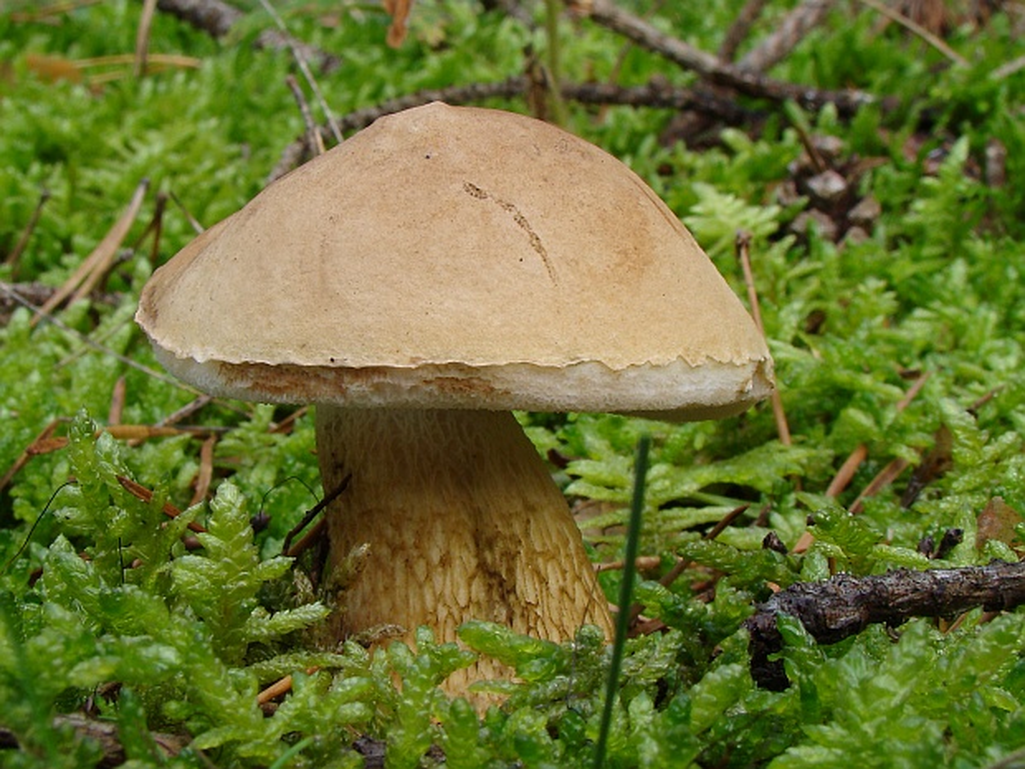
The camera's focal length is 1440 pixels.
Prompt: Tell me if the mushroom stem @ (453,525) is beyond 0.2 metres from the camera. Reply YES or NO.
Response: YES

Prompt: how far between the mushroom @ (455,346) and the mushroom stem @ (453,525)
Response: 0.048 metres

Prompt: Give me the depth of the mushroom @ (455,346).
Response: 0.200 metres

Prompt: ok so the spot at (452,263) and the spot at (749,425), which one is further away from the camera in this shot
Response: the spot at (749,425)

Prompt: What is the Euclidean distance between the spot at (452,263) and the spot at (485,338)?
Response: 0.013 metres

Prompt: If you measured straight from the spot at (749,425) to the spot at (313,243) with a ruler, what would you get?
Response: 0.149 metres

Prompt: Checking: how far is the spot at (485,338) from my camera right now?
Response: 0.200 metres

